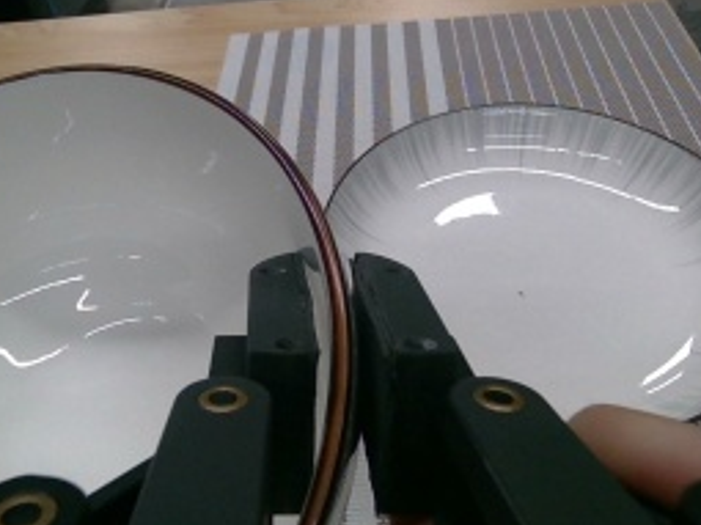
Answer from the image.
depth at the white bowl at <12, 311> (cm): 16.5
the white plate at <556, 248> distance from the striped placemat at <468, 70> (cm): 16.3
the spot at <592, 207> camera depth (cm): 30.3
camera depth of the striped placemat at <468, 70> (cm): 40.0
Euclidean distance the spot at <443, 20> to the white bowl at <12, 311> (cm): 37.4
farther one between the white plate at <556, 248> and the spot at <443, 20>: spot at <443, 20>
